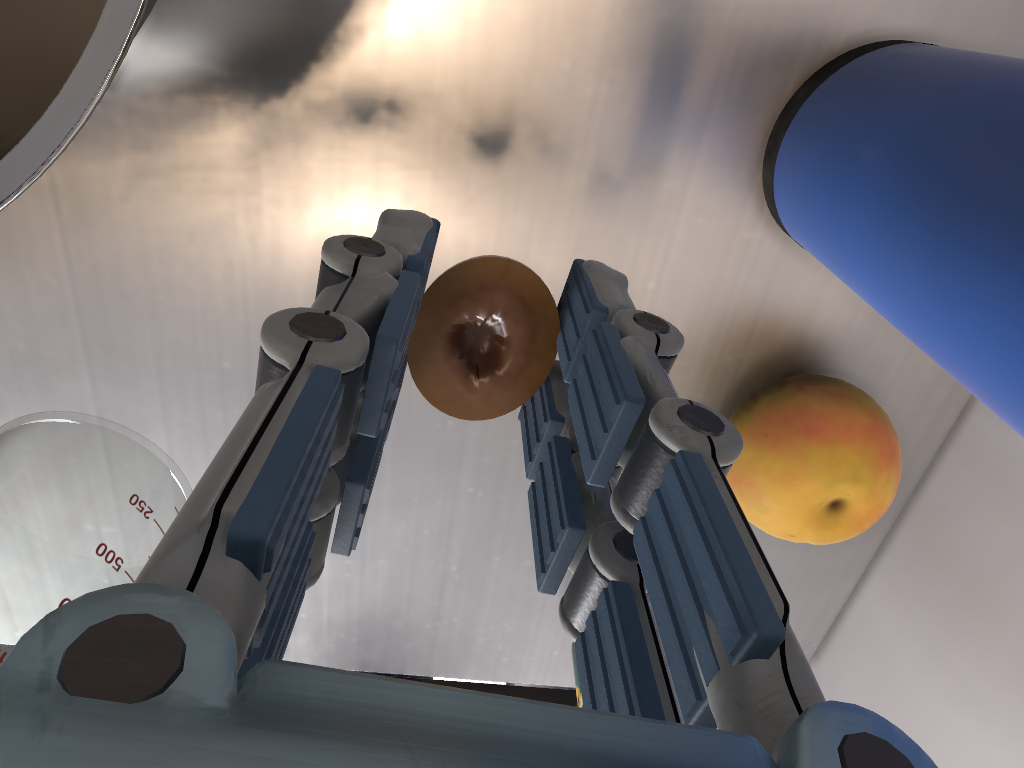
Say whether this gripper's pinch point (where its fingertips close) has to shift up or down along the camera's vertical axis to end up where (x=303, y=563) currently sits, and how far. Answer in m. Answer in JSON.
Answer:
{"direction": "down", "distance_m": 0.030}

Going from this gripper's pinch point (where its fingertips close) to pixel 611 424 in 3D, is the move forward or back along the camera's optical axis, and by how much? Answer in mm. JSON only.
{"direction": "back", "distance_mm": 40}

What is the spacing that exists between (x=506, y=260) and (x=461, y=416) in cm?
4.3

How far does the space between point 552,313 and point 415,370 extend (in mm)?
36

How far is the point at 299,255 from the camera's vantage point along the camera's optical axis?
0.878ft

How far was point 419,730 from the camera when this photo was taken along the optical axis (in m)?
0.05

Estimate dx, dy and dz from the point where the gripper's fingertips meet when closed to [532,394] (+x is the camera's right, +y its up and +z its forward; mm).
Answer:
(12, -7, 14)

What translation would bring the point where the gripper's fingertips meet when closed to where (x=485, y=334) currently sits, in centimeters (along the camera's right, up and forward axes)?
(0.1, 0.8, 0.9)

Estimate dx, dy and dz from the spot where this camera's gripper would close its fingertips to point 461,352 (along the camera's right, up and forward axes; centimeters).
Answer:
(-0.5, 0.3, 0.9)

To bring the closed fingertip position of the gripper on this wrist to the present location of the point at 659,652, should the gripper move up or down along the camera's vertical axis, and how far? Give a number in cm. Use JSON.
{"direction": "down", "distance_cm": 4.5}

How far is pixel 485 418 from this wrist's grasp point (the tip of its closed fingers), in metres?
0.02

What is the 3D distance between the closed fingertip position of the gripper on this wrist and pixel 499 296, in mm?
16

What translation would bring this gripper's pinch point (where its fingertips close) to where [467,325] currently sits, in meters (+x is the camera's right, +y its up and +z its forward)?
(-0.004, 0.010, 0.007)

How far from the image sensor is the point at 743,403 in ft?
0.94

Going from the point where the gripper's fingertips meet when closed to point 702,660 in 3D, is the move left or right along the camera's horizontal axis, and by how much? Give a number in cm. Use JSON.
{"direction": "right", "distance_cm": 2.9}

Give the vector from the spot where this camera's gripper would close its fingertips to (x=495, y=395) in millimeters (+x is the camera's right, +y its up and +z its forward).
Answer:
(3, -7, 14)

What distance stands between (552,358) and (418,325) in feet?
0.11

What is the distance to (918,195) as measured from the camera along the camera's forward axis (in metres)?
0.16

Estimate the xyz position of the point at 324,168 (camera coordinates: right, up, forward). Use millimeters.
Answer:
(-71, 82, 250)

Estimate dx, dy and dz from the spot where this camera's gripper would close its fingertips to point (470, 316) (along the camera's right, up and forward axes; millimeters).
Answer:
(-3, 11, 3)
